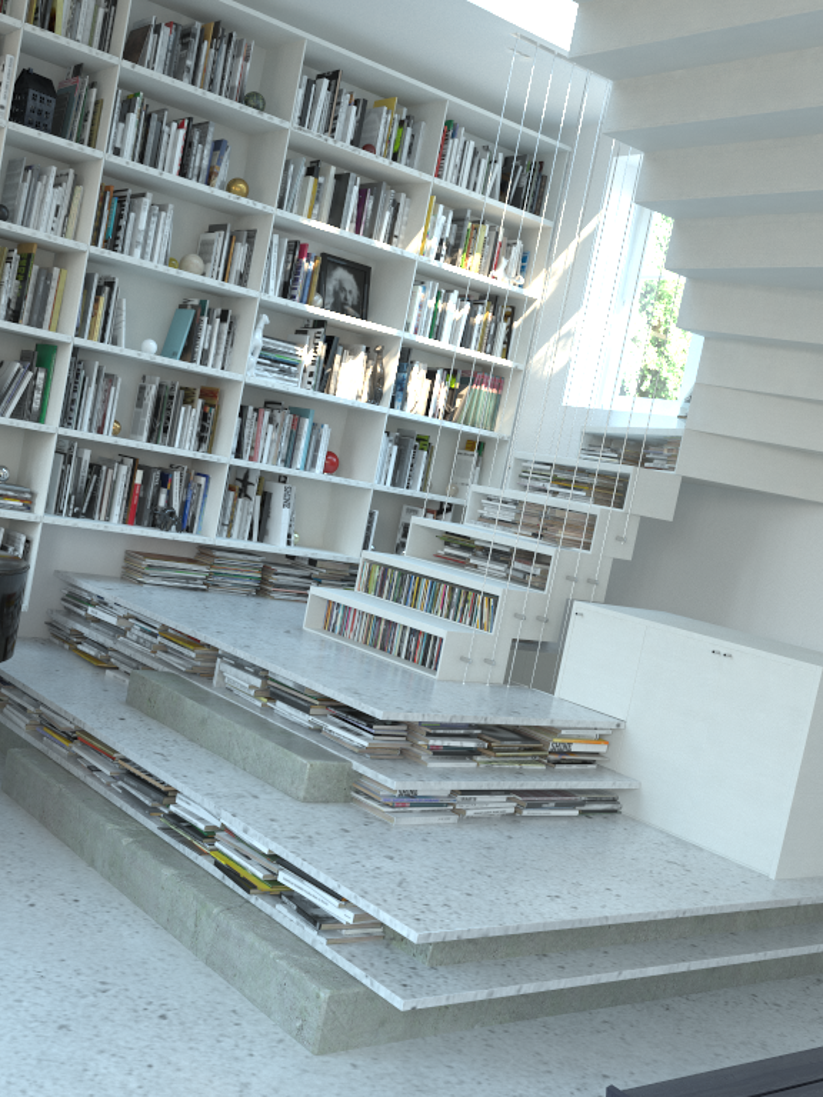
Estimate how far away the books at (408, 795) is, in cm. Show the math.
Edges: (352, 788), (452, 804)
Actual size ≈ 30.8 cm
Size in pixels = √((452 − 352)² + (804 − 788)²) = 101 px
Focal length ≈ 1270 px
Distance = focal length × actual size / size in pixels = 1270 × 30.8 / 101 = 387.3 cm
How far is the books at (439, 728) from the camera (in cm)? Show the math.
Edges: (407, 729), (479, 728)
Actual size ≈ 22.9 cm
Size in pixels = √((479 − 407)² + (729 − 728)²) = 72 px
Distance = focal length × actual size / size in pixels = 1270 × 22.9 / 72 = 403.9 cm
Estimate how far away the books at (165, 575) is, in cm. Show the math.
Edges: (121, 574), (206, 579)
Actual size ≈ 38.9 cm
Size in pixels = √((206 − 121)² + (579 − 574)²) = 85 px
Distance = focal length × actual size / size in pixels = 1270 × 38.9 / 85 = 581.2 cm
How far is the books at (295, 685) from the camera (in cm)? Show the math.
Edges: (268, 679), (329, 696)
Actual size ≈ 21.1 cm
Size in pixels = √((329 − 268)² + (696 − 679)²) = 63 px
Distance = focal length × actual size / size in pixels = 1270 × 21.1 / 63 = 425.3 cm
